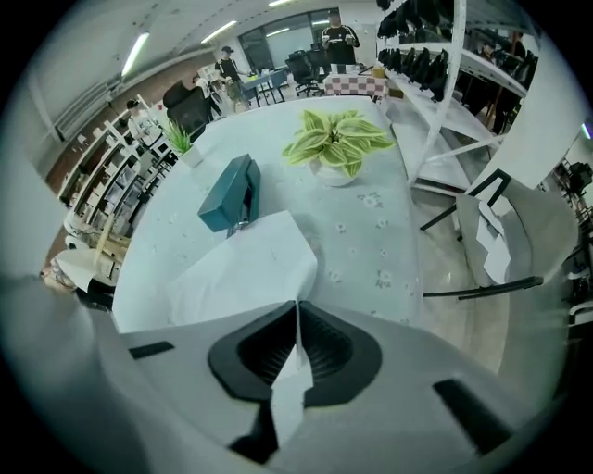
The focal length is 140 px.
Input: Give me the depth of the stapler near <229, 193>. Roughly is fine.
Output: Roughly 12 cm from the viewpoint.
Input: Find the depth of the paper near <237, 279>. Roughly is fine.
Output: I'd say 14 cm.
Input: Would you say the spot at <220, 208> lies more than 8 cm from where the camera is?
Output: Yes.
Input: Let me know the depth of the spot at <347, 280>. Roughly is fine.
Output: 12 cm from the camera.
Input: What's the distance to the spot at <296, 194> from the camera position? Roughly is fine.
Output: 18 cm or so.
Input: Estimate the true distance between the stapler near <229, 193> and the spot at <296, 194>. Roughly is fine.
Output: About 8 cm apart.
